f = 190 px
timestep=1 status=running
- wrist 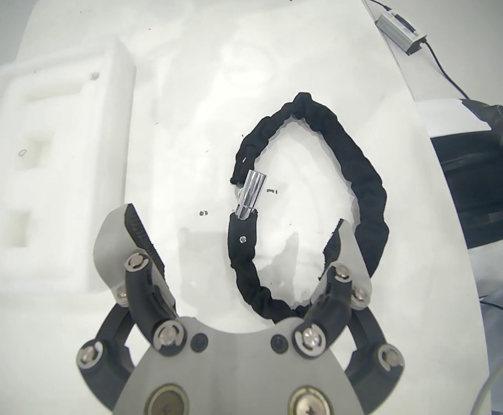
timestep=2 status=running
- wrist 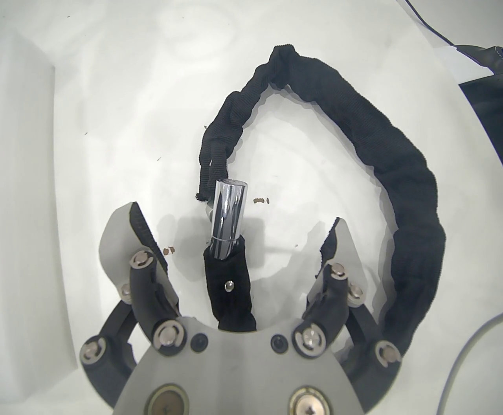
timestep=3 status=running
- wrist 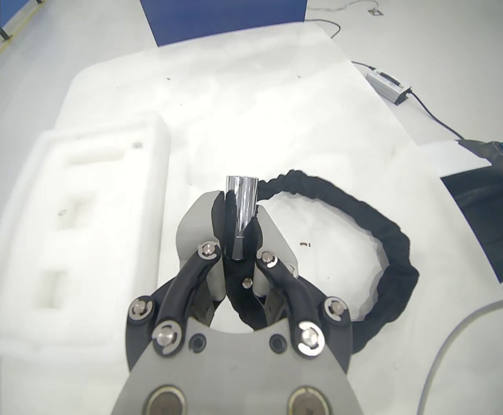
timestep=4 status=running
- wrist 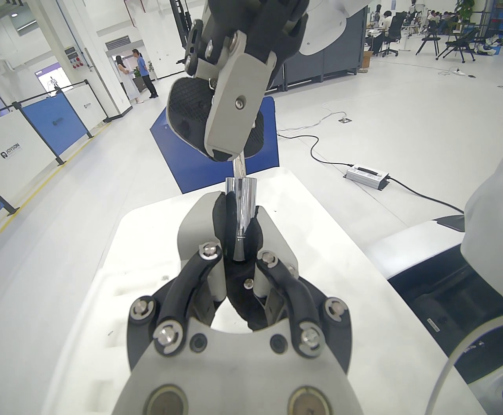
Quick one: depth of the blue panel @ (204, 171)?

70.4 cm.

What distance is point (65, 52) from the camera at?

393.2 cm.

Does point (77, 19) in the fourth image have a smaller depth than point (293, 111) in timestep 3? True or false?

False.

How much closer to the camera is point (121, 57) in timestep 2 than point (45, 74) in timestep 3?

142.1 cm.

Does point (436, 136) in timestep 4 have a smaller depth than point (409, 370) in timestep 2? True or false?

False.

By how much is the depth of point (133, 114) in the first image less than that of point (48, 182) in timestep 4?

268.8 cm.

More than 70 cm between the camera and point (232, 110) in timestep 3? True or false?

False.

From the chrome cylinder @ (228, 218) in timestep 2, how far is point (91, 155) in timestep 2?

14.7 cm.

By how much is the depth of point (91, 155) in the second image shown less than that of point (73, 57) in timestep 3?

150.4 cm.

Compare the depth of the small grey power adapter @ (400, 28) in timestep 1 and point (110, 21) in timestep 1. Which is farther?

The small grey power adapter @ (400, 28) in timestep 1.

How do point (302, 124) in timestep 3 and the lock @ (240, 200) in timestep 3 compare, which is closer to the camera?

The lock @ (240, 200) in timestep 3.

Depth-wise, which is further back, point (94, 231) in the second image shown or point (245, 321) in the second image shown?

Point (94, 231) in the second image shown.

